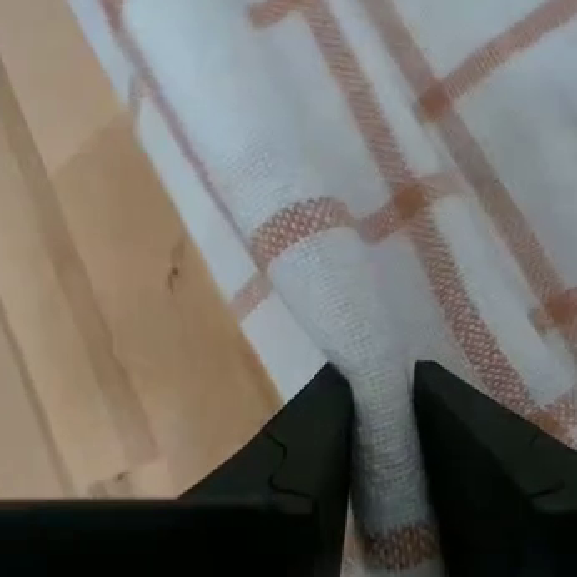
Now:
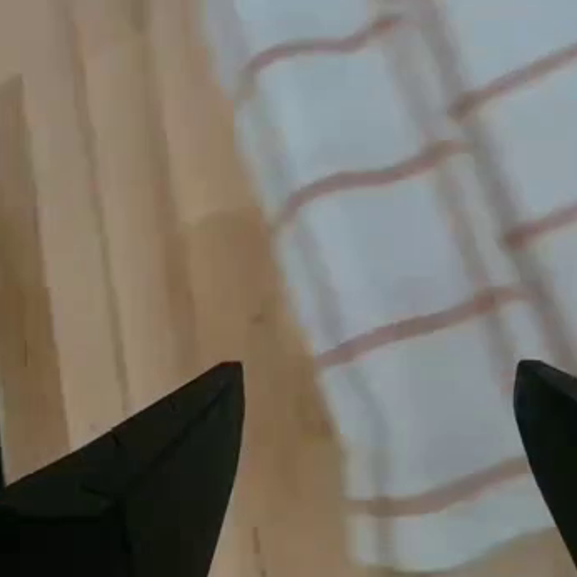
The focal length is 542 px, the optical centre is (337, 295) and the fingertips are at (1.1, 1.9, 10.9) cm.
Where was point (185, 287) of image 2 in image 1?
[76, 260]
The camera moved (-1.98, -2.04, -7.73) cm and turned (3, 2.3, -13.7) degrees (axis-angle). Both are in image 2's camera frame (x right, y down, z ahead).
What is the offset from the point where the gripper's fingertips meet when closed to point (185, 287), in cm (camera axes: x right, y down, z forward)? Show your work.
Same point in image 1: (76, 260)
Lens distortion: small
With the camera's turn undone = (76, 260) rotated by (-3, -2.3, 13.7) degrees = (63, 223)
Disparity in x = 63 − 185 = -122 px
Pixels from centre = 63 − 337 = -274 px
Depth = (focal length × move right − pixels from centre × move ahead) / disparity = (542 × (-1.98) − (-274) × (-7.73)) / (-122) = (-1073.16 − 2118.02) / (-122) = -3191.18 / (-122) = 26.2 cm
Right of the camera = (x − centre x) × depth / focal length = (185 − 337) × 26.2 / 542 = -7.3 cm
Down from the camera = (y − centre y) × depth / focal length = (287 − 295) × 26.2 / 542 = -0.4 cm
From the fingertips = (right, down, depth) − fingertips = (-7.3, -0.4, 26.2) − (1.1, 1.9, 10.9) = (-8.4, -2.3, 15.3) cm
Is that point where the fingertips would close? no
